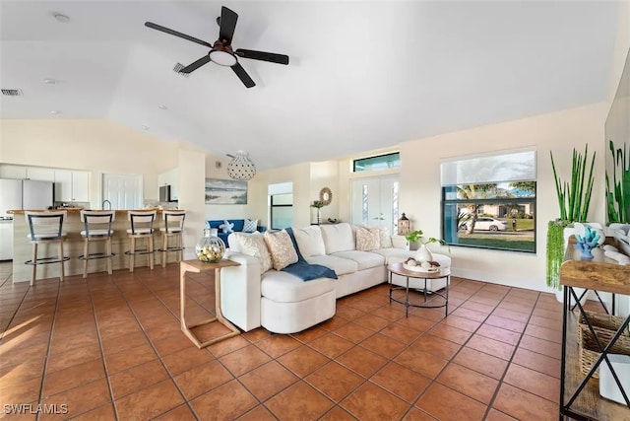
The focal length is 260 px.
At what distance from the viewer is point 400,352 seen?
212 cm

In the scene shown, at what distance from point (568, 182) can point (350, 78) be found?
3256 millimetres

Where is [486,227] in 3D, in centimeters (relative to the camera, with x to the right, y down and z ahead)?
(288, 28, 434)

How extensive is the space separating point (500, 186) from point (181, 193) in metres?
6.23

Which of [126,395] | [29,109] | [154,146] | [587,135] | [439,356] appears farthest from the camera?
[154,146]

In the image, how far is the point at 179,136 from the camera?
21.3ft

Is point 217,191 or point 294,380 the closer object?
point 294,380

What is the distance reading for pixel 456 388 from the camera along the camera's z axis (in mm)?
1707

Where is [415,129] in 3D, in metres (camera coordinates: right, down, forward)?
(1.75, -1.40, 4.48)

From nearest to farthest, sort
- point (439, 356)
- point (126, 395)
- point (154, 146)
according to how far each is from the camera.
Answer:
1. point (126, 395)
2. point (439, 356)
3. point (154, 146)

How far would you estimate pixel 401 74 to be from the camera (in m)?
3.20

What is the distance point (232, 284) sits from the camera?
2600mm

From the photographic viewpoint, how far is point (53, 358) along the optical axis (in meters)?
2.02

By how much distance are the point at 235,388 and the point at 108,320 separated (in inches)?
74.3

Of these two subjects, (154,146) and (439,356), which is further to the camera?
(154,146)

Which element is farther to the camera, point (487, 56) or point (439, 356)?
point (487, 56)

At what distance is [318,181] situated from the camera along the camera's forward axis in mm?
7105

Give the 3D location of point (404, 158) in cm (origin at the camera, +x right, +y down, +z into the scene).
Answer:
(176, -103, 512)

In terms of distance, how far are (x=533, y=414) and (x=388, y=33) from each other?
3227 mm

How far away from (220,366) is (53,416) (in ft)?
2.99

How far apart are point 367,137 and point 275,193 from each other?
4131 mm

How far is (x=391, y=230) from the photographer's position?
6363 mm

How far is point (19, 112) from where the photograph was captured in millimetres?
5141
